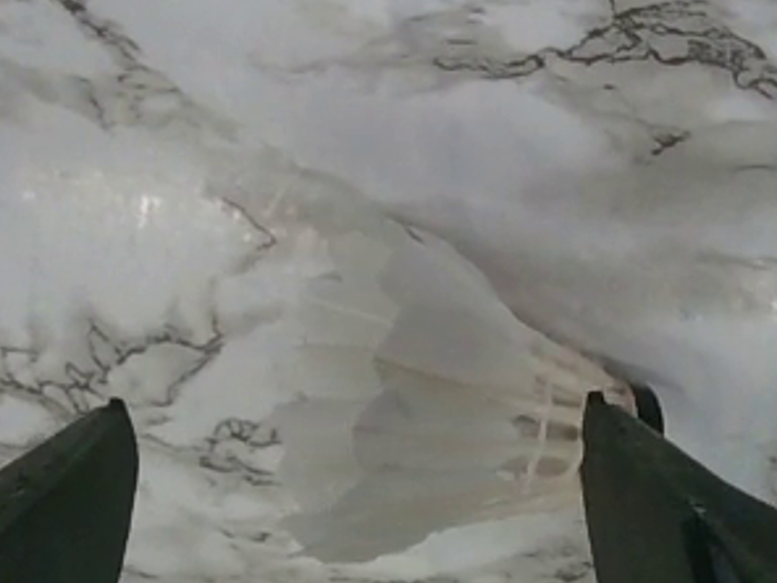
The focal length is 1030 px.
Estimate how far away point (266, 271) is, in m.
0.222
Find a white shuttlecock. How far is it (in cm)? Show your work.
Location: (434, 421)
Edges: (301, 352), (560, 508)
Span in the image = √((560 - 301)² + (508 - 352)²) = 302 px
Real span ≈ 6.7 cm
Depth = focal length × real span / span in the image = 1030 × 6.7 / 302 = 22.9 cm
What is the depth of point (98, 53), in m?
0.209
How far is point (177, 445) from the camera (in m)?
0.241
